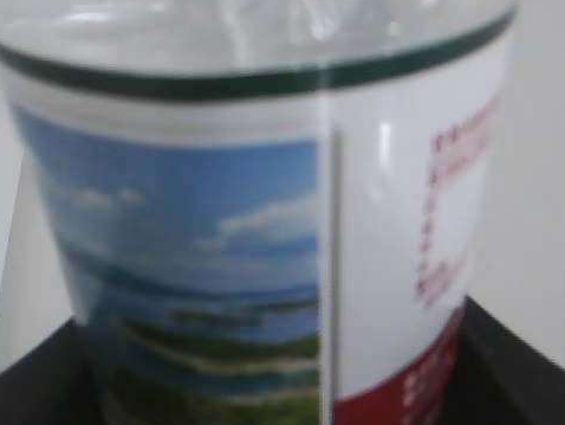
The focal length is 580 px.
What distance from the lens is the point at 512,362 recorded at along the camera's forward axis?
0.280 feet

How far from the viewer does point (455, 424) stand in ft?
0.320

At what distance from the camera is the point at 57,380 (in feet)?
0.263

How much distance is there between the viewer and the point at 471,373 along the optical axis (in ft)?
0.297

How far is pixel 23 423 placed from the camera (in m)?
0.070
